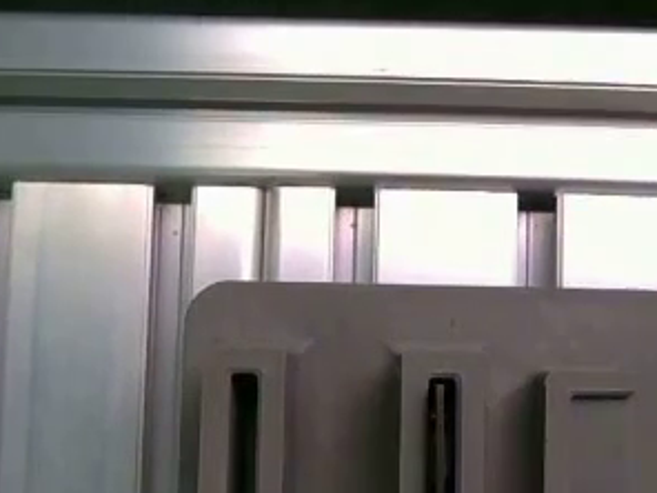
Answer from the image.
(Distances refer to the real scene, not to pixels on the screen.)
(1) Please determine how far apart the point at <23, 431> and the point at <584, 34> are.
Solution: 5.9 in
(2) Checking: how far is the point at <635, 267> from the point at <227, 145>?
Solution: 3.6 in
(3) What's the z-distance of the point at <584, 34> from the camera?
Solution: 7.7 in
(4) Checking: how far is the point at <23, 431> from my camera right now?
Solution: 7.4 in
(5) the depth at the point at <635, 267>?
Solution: 7.4 in
